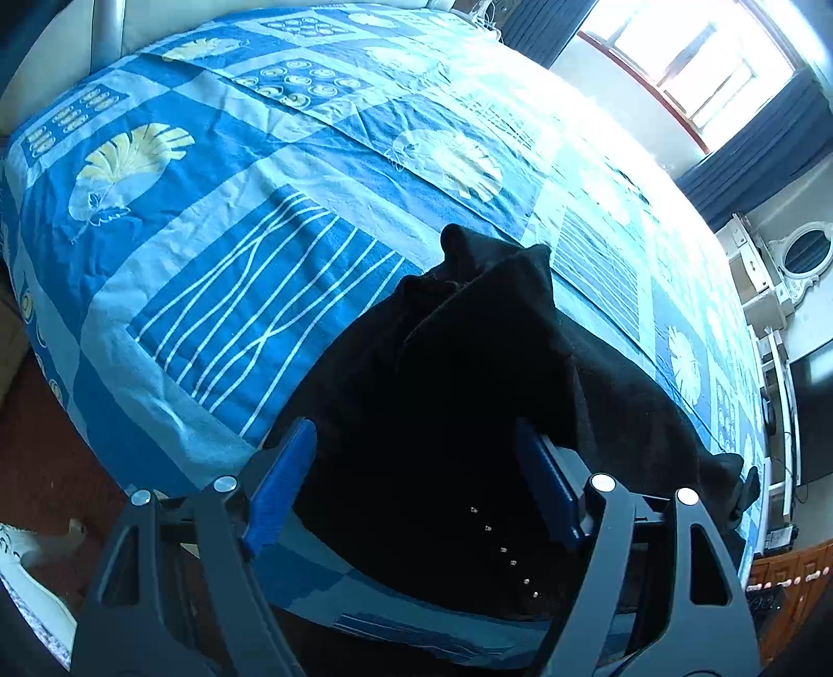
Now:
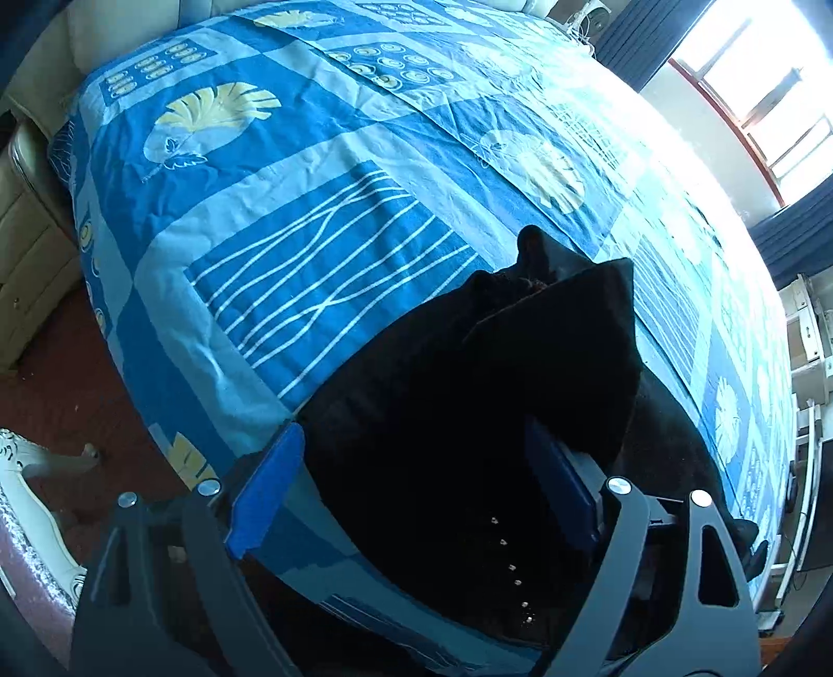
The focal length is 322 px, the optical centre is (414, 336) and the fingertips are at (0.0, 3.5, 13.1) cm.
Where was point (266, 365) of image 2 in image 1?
[223, 407]
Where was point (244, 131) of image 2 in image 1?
[162, 174]
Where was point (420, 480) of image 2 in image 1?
[392, 488]
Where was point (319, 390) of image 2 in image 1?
[278, 420]
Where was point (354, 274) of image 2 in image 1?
[289, 301]
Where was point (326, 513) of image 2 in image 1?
[313, 538]
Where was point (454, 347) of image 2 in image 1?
[396, 354]
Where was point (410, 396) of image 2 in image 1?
[363, 410]
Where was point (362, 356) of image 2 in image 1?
[311, 380]
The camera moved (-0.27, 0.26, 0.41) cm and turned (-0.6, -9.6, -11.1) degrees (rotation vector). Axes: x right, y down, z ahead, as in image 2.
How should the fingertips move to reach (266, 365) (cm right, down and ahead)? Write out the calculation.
Same point in image 1: (223, 407)
Lens distortion: too large to triangulate
Depth ≈ 15.3 cm
Right of the camera ≈ -7.6 cm
Down from the camera ≈ 1.5 cm
Offset = (right, down, depth) − fingertips = (-7.6, 1.5, 15.3) − (0.0, 3.5, 13.1) = (-7.6, -2.0, 2.2) cm
Between the fingers? no
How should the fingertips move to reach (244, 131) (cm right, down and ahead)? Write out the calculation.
Same point in image 1: (162, 174)
Lens distortion: too large to triangulate
Depth ≈ 19.5 cm
Right of the camera ≈ -13.9 cm
Down from the camera ≈ -16.7 cm
Offset = (right, down, depth) − fingertips = (-13.9, -16.7, 19.5) − (0.0, 3.5, 13.1) = (-13.9, -20.2, 6.4) cm
Between the fingers? no
